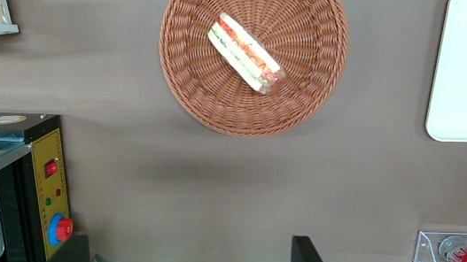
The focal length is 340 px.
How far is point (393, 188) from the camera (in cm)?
65.2
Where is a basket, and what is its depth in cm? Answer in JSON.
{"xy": [198, 20], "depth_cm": 57.2}
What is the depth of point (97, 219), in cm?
69.8
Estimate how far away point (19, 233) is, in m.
0.550
